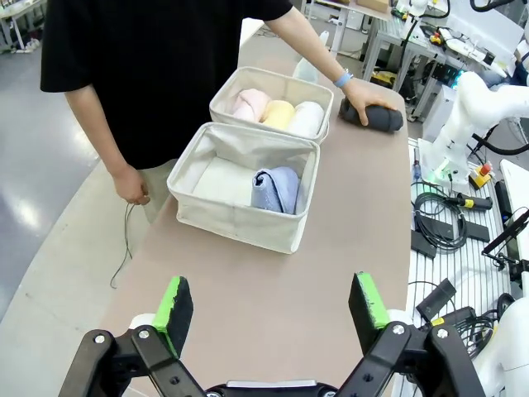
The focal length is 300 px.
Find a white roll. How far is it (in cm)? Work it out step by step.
Position in the image: (307, 119)
Endpoints: (294, 114), (322, 124)
Apparent size = √((322 - 294)² + (124 - 114)²) = 30 px
True size ≈ 7.5 cm
Distance from the camera = focal length × true size / apparent size = 300 × 7.5 / 30 = 75.0 cm
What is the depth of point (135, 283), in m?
0.564
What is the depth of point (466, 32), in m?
1.854
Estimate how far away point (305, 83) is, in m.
0.782
